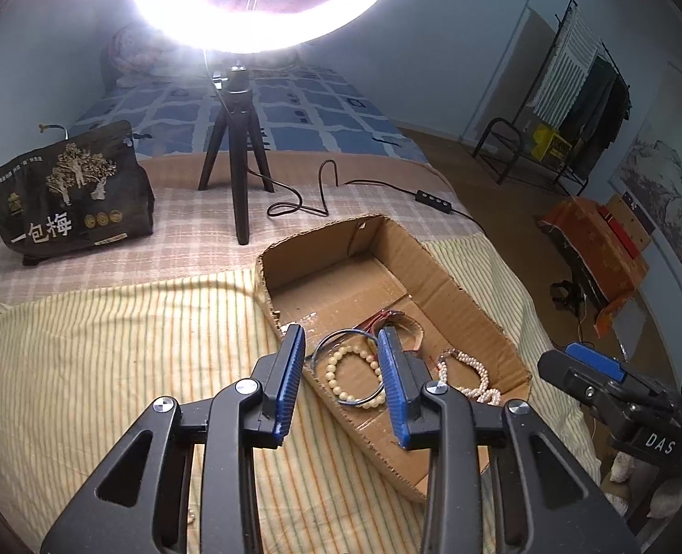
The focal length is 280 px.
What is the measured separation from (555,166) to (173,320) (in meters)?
2.529

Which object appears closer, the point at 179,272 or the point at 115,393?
the point at 115,393

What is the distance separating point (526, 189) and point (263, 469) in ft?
7.518

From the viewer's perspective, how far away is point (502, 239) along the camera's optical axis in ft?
3.842

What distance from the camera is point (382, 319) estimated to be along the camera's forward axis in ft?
0.904

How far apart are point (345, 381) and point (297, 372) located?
6.33 inches

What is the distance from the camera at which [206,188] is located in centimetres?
36.3

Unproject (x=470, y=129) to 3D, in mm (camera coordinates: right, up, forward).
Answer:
(1010, 1131, 1796)

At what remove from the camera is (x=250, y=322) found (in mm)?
260

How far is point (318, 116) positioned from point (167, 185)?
0.479 m

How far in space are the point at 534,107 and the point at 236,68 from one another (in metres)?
1.919

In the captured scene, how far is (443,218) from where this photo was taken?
0.463m

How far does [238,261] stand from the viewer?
30.4 centimetres

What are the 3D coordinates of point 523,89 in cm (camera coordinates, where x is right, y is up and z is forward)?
(146.3, 146.5, 149.5)

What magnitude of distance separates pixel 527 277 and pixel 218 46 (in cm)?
130.3

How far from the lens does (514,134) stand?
1.718m

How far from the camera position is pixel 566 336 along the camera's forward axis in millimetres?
872

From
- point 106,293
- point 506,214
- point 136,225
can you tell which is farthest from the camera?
point 506,214

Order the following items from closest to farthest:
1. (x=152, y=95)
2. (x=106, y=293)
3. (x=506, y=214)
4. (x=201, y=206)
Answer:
(x=106, y=293) → (x=201, y=206) → (x=152, y=95) → (x=506, y=214)

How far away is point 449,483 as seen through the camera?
4.4cm

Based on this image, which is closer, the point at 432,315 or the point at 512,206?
the point at 432,315

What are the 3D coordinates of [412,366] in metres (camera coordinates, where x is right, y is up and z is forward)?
(0.025, -0.031, 0.092)

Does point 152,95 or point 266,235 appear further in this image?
point 152,95
